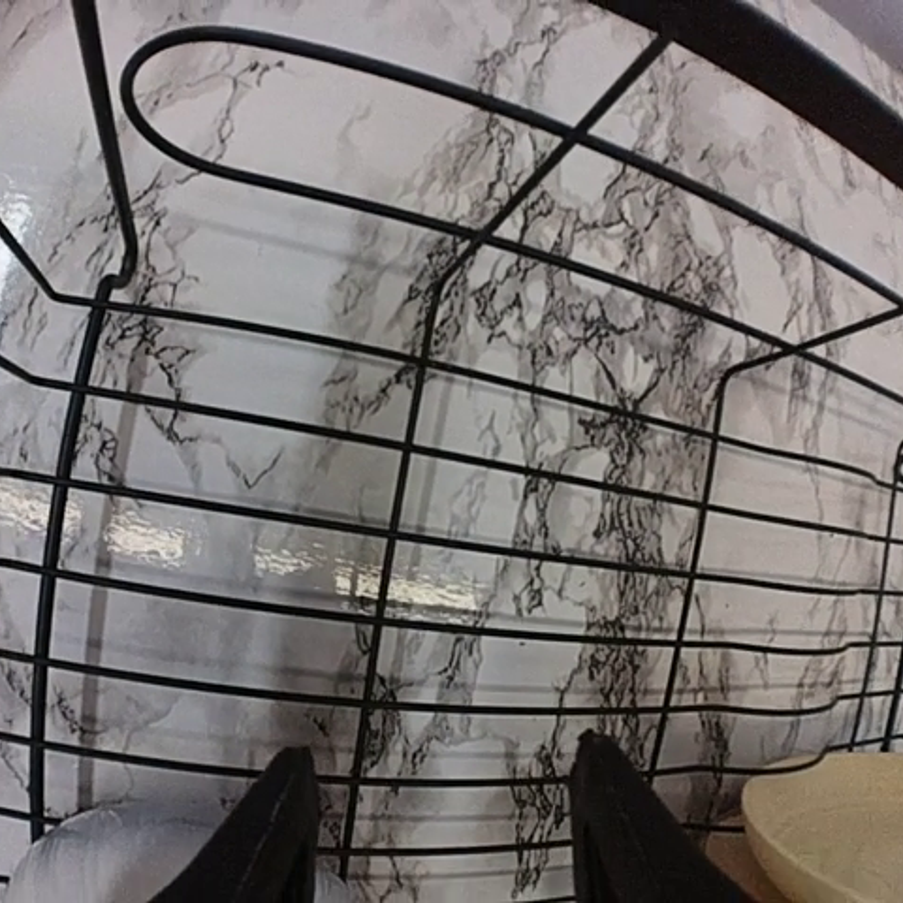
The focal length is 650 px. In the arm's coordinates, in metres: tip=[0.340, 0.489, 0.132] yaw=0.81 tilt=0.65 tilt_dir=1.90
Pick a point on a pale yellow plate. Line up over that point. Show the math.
Pale yellow plate: pixel (866, 826)
Going straight down, the gripper lands at: (319, 640)
Offset right in the image ≈ 0.193 m
Offset up in the image ≈ -0.091 m
Image right, in the arm's axes = (cos(yaw), sin(yaw)) = (cos(0.81), sin(0.81)) = (0.689, 0.724)
Image up, in the arm's axes = (-sin(yaw), cos(yaw)) = (-0.724, 0.689)
Move = offset right · image right + offset up · image up = 0.193 · (0.689, 0.724) + (-0.091) · (-0.724, 0.689) = (0.199, 0.077) m
New position = tip + move = (0.340, 0.489) + (0.199, 0.077) = (0.539, 0.566) m
Length of the move = √(0.199² + 0.077²) = 0.213 m
Lined up before moving (within 0.02 m)? 0.213 ≥ 0.02, so no
